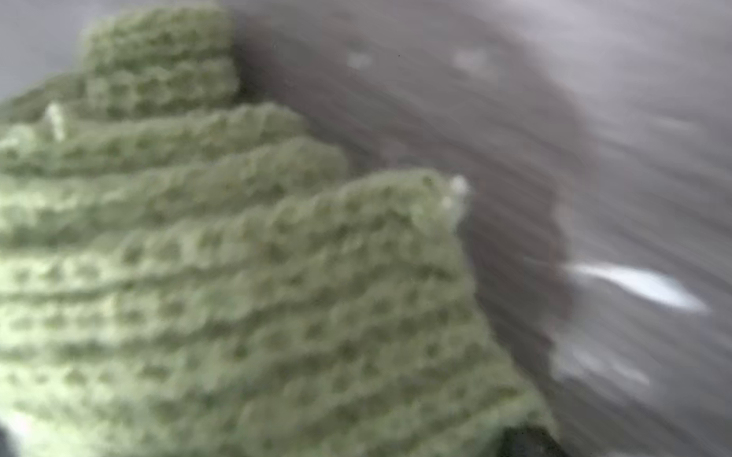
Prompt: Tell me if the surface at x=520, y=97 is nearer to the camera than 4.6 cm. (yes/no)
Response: no

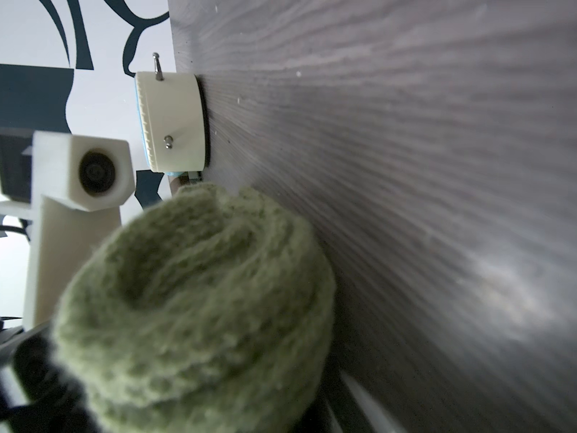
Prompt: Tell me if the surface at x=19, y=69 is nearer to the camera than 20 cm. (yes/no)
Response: no

